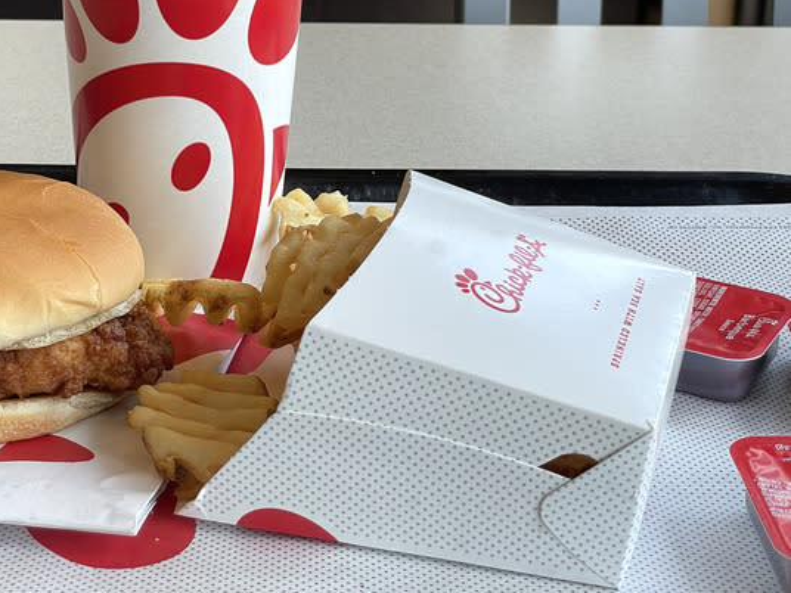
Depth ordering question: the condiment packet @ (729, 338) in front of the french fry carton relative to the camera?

No

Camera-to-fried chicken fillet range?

About 0.510 metres

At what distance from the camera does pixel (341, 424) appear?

About 0.470 metres

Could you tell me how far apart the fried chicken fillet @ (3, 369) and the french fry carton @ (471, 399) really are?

About 0.136 metres

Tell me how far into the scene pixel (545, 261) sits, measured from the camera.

About 0.513 metres

